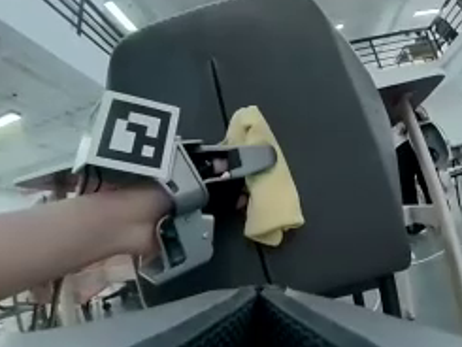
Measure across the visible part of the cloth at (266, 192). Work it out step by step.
Actual size ≈ 17.7 cm
Opposite edges: (248, 106), (278, 244)
Size in pixels = √((278 − 248)² + (244 − 106)²) = 141 px
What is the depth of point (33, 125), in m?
4.214
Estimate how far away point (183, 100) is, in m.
0.371
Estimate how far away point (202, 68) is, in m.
0.372
